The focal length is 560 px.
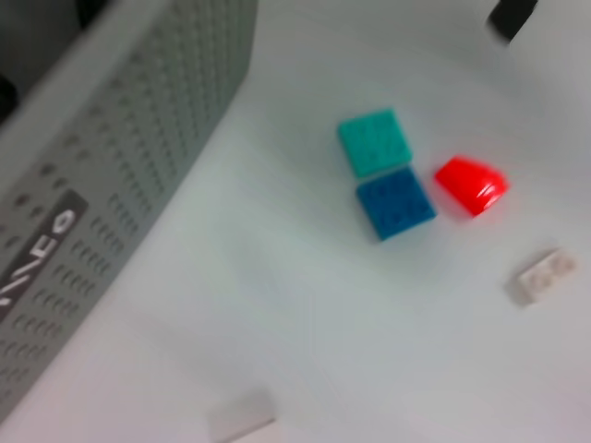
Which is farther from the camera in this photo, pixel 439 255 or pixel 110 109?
pixel 439 255

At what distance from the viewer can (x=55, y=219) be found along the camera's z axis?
0.172 m

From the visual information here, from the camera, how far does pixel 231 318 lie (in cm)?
27.5

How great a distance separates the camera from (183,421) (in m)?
0.260

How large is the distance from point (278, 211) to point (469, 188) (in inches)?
3.94

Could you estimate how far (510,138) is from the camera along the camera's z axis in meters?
0.322

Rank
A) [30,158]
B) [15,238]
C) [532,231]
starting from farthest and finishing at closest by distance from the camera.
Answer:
[532,231] → [15,238] → [30,158]

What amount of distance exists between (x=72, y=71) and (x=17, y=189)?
0.110ft

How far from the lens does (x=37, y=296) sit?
0.192 meters

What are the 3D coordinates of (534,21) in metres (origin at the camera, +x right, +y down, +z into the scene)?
(0.150, -0.125, 0.348)

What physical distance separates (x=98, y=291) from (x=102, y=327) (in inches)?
1.07

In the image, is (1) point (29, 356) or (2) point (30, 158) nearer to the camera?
(2) point (30, 158)

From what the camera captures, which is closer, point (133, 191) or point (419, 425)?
point (133, 191)

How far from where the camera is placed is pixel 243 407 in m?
0.264

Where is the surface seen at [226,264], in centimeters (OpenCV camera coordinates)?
(-3.2, 2.0, 28.2)

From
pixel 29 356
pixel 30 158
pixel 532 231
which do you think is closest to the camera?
pixel 30 158

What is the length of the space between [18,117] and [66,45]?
0.197 metres

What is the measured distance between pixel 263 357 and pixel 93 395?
0.079m

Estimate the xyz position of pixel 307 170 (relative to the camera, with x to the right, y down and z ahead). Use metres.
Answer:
(0.010, -0.030, 0.303)

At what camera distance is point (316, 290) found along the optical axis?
28.4 centimetres

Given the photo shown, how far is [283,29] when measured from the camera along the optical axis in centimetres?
32.8

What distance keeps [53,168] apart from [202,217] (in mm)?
137

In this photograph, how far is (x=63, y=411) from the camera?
10.08 inches
